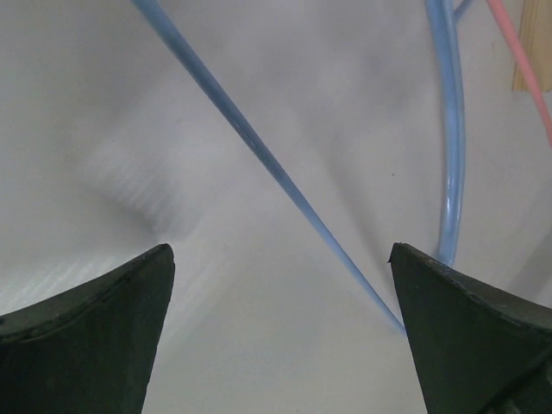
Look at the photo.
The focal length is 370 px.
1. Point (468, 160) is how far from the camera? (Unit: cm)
26.2 centimeters.
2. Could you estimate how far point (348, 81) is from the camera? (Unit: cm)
18.2 centimeters.
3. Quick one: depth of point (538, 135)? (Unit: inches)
12.2 inches.
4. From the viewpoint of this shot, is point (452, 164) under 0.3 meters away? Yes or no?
Yes.
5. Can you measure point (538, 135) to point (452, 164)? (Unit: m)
0.123 meters.
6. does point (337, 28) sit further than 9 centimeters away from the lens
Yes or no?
Yes.
